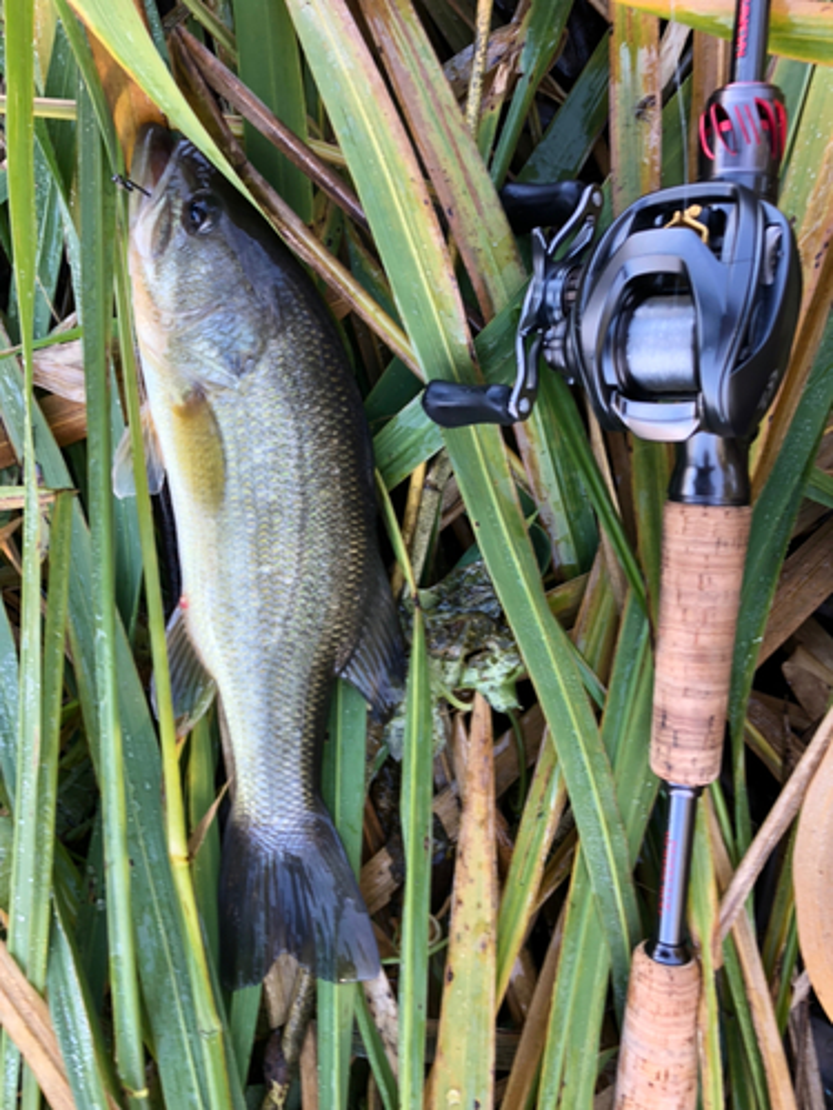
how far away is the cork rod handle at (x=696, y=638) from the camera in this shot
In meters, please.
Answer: 0.287 m, roughly.
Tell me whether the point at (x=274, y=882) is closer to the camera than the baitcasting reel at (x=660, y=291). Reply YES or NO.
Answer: NO
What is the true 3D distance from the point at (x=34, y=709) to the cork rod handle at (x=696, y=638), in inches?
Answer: ~8.2 in
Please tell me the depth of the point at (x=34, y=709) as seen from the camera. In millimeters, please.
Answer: Around 309 mm.
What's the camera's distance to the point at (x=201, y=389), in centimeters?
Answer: Estimated at 31.7 cm.
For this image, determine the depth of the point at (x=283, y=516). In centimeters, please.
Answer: It's roughly 32.4 cm from the lens.
